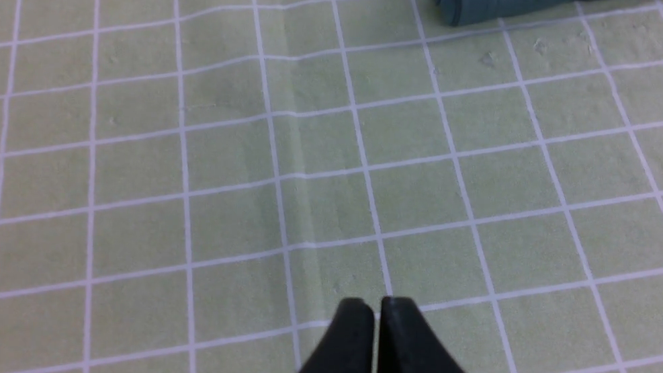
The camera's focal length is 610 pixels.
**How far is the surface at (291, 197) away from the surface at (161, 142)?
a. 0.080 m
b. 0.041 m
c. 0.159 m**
a

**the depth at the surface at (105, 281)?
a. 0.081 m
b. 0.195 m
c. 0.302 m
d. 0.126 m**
c

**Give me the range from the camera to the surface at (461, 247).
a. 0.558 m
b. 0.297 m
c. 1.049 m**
b

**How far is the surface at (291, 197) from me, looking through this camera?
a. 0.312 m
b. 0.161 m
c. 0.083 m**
a

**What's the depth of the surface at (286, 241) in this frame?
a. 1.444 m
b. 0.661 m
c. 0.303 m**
c

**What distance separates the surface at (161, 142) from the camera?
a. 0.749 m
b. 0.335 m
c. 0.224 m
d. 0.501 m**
b

